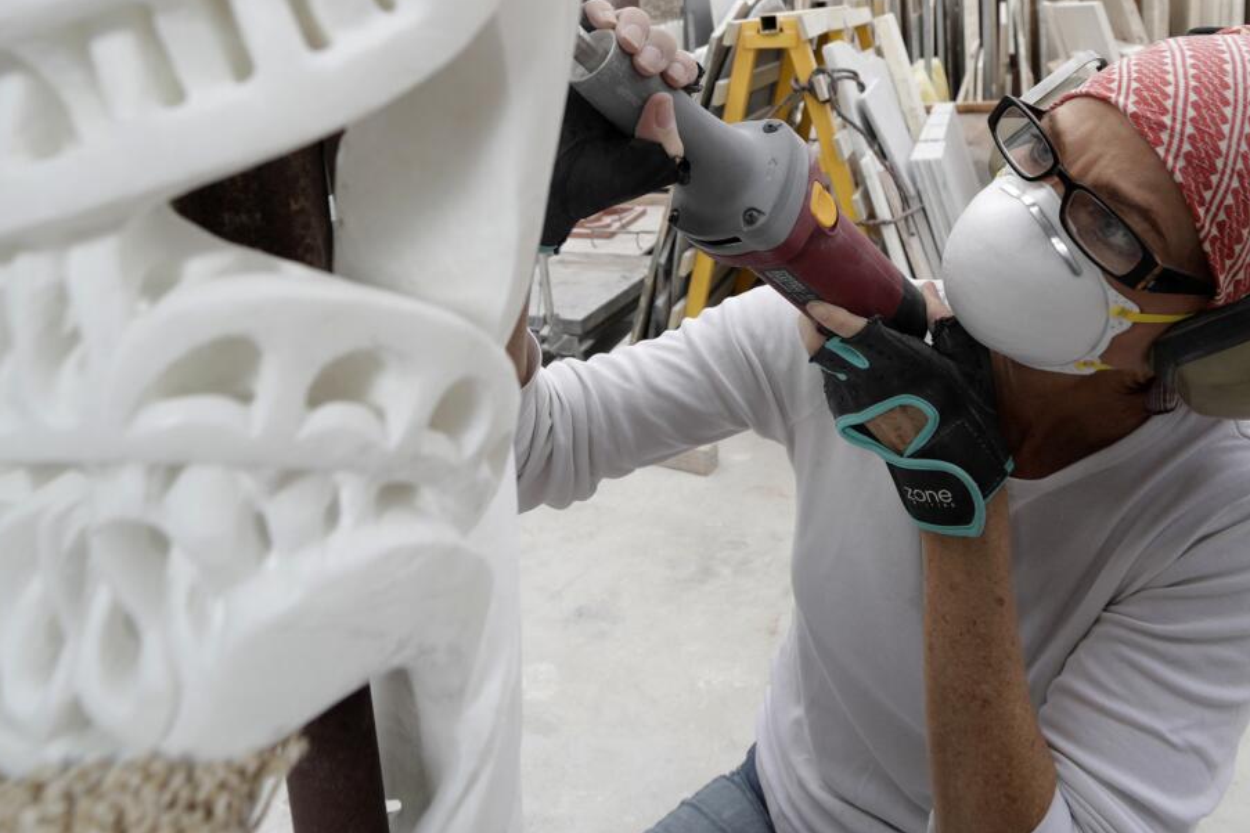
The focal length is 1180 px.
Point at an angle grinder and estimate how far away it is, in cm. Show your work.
Pixel: (755, 195)
Edge pixels: (576, 50), (921, 335)
Apparent span = sqrt((921 - 576)**2 + (335 - 50)**2) = 447 px
Real span ~ 25.0 cm
Depth = focal length * real span / apparent span = 1180 * 25.0 / 447 = 66.0 cm
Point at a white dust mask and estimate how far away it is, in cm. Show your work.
Pixel: (1033, 282)
Edge pixels: (964, 211), (1108, 368)
Apparent span = sqrt((1108 - 964)**2 + (368 - 211)**2) = 213 px
Real span ~ 12.2 cm
Depth = focal length * real span / apparent span = 1180 * 12.2 / 213 = 67.6 cm
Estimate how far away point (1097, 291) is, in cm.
65.8
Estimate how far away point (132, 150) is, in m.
0.347
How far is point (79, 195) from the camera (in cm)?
34.9
